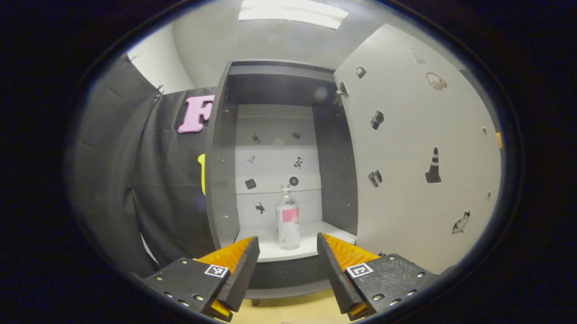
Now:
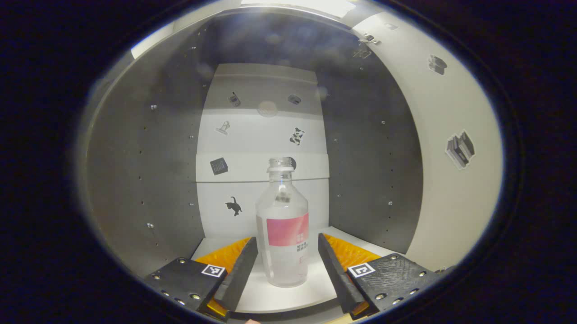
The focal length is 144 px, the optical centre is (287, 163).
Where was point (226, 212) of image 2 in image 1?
[255, 212]
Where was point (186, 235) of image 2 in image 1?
[230, 228]
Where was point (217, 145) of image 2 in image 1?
[248, 170]
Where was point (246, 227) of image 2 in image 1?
[267, 221]
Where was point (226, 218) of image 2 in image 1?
[255, 216]
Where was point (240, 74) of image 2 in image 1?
[256, 115]
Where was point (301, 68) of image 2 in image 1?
[301, 105]
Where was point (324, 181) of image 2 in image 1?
[318, 191]
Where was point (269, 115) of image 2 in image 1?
[280, 149]
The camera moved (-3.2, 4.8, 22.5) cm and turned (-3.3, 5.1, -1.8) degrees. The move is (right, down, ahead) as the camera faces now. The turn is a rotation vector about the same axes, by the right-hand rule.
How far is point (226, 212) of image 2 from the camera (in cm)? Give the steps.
In image 1: (255, 212)
Lens distortion: too large to triangulate
Depth ~ 32.7 cm
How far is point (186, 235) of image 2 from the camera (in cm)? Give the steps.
In image 1: (230, 228)
Lens distortion: too large to triangulate
Depth ~ 19.6 cm
